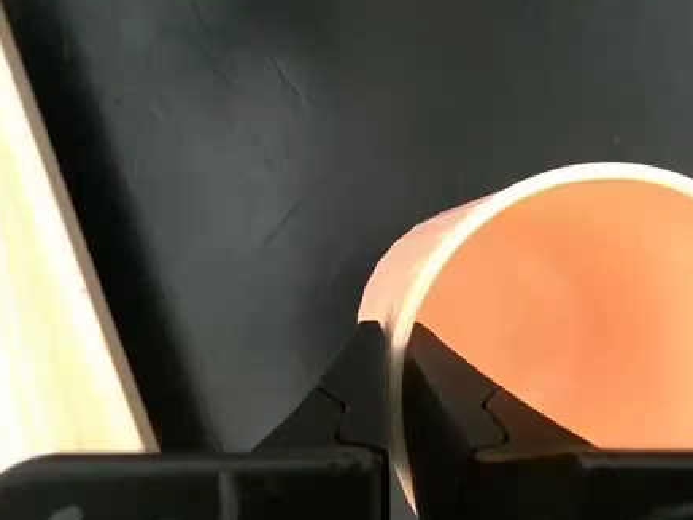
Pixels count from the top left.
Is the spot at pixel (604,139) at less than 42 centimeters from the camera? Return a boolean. true
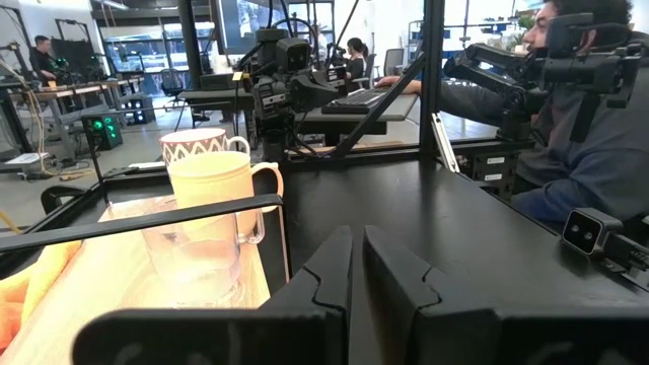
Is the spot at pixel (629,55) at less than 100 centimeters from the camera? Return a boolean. true
